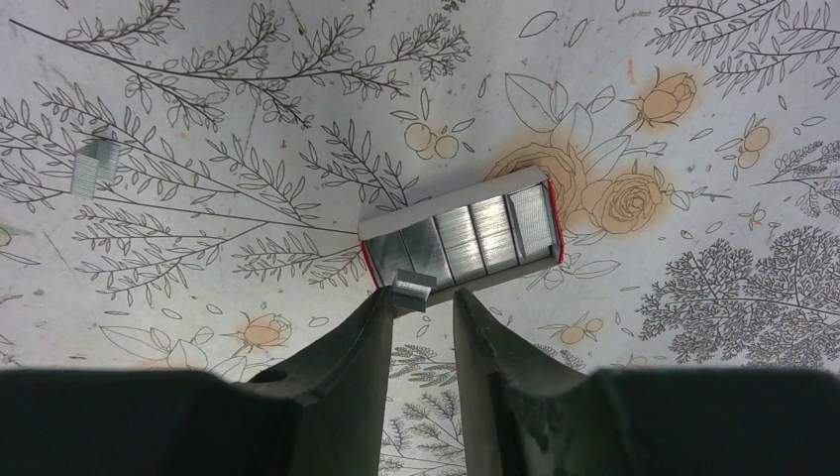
the small open red box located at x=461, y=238 L/R of the gripper	right
tool tip to the small open red box along axis	0.8 inches
the tiny silvery staple strip fingertip range	0.2 inches
